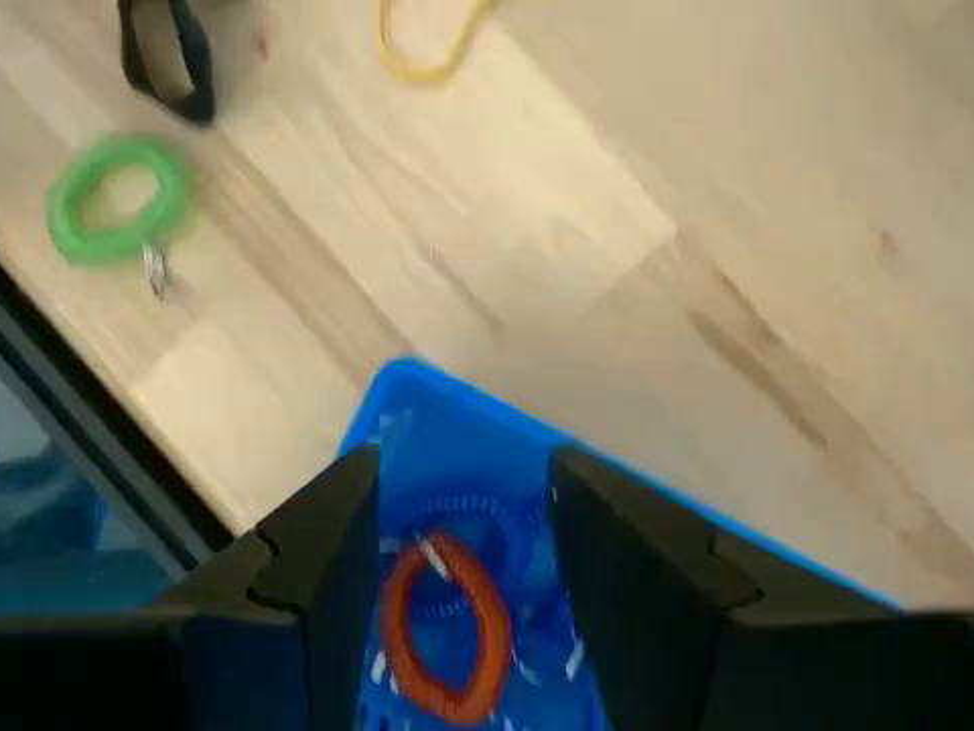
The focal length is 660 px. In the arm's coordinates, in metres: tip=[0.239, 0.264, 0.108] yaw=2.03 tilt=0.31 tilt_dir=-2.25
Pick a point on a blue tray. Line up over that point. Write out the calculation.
Blue tray: pixel (528, 545)
Where the gripper would land: (483, 414)
Error right in the picture ≈ 0.015 m
Error up in the picture ≈ -0.052 m
Picture right, in the arm's axes = (cos(yaw), sin(yaw)) = (cos(2.03), sin(2.03)) = (-0.443, 0.896)
Picture up, in the arm's axes = (-sin(yaw), cos(yaw)) = (-0.896, -0.443)
Move = error right × picture right + error up × picture up = 0.015 × (-0.443, 0.896) + (-0.052) × (-0.896, -0.443) = (0.040, 0.036) m
Target = tip + move = (0.239, 0.264) + (0.040, 0.036) = (0.279, 0.300) m
Length of the move = √(0.040² + 0.036²) = 0.054 m
Lined up before moving (within 0.02 m)? 0.054 ≥ 0.02, so no
